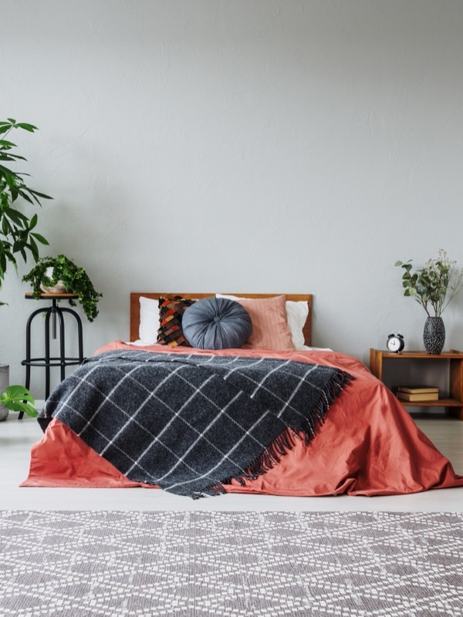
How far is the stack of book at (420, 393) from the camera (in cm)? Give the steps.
Edge pixels: (396, 394), (439, 395)
Physical size ≈ 28.4 cm
Apparent size = √((439 − 396)² + (395 − 394)²) = 43 px
Focal length ≈ 700 px
Depth = focal length × physical size ÷ apparent size = 700 × 28.4 ÷ 43 = 462.3 cm
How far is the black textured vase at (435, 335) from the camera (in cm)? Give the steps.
Edge pixels: (434, 316), (434, 354)
Physical size ≈ 25.2 cm
Apparent size = 354 − 316 = 38 px
Depth = focal length × physical size ÷ apparent size = 700 × 25.2 ÷ 38 = 464.2 cm
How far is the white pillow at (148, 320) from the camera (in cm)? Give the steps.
Edge pixels: (149, 298), (148, 344)
Physical size ≈ 30.9 cm
Apparent size = √((149 − 148)² + (344 − 298)²) = 46 px
Depth = focal length × physical size ÷ apparent size = 700 × 30.9 ÷ 46 = 470.2 cm
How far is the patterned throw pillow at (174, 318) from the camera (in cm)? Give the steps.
Edge pixels: (175, 296), (175, 346)
Physical size ≈ 31.7 cm
Apparent size = 346 − 296 = 50 px
Depth = focal length × physical size ÷ apparent size = 700 × 31.7 ÷ 50 = 443.8 cm
